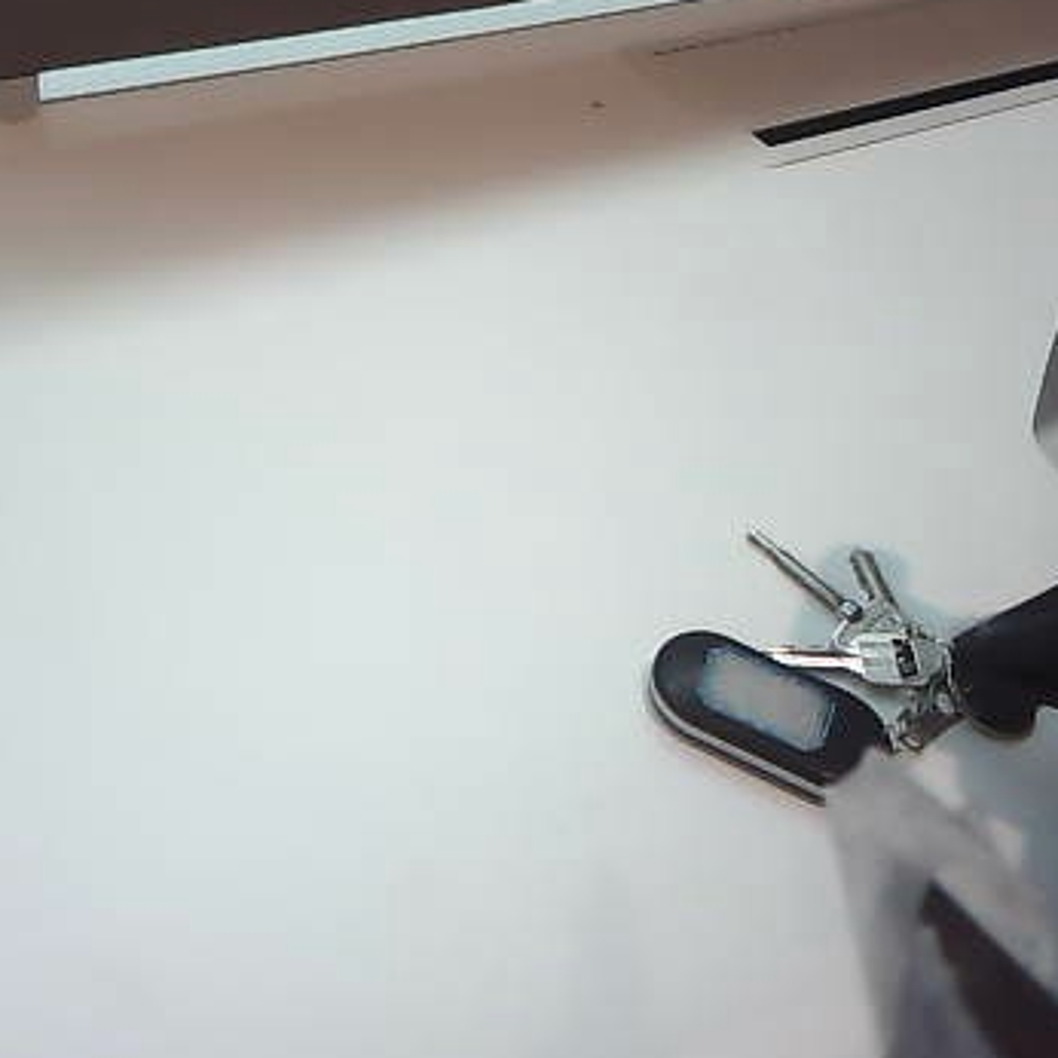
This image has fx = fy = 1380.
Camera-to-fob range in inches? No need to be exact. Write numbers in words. Fifteen inches.
